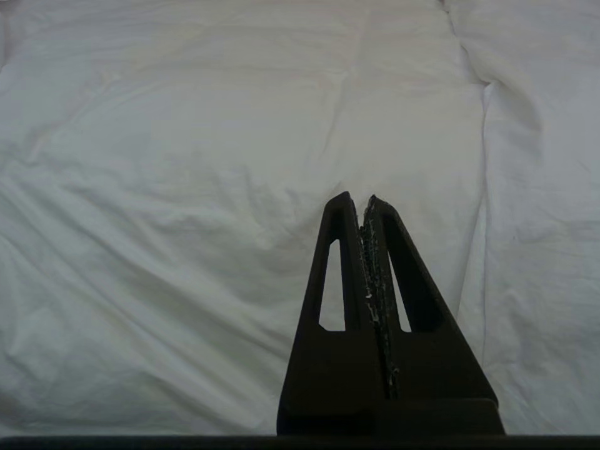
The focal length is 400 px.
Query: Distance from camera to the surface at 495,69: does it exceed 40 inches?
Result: No.
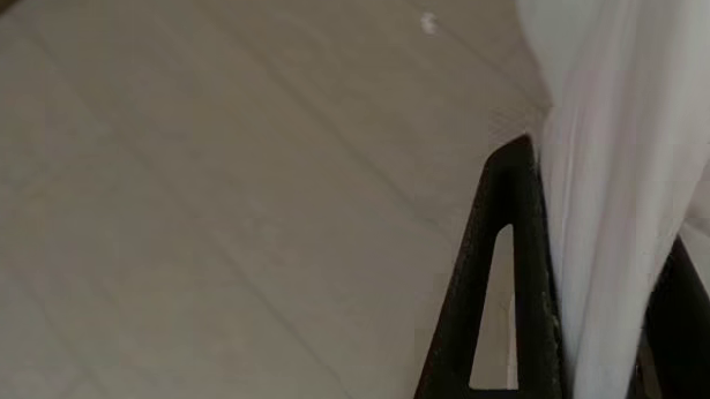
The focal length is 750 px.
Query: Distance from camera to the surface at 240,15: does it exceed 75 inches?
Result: No.
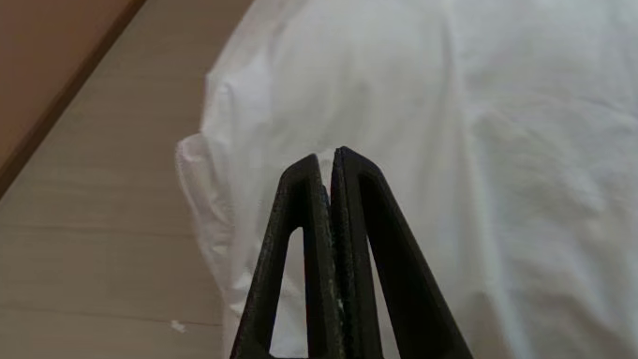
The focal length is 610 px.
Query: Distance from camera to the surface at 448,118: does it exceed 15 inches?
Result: Yes.
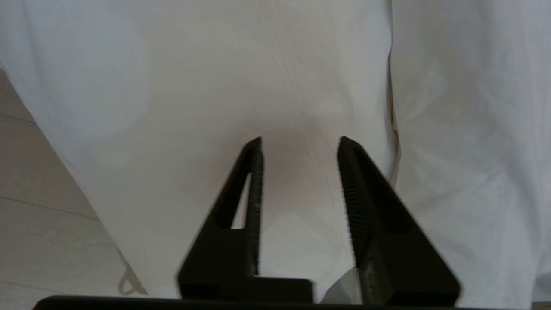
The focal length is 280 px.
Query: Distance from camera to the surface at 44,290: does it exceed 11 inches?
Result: Yes.
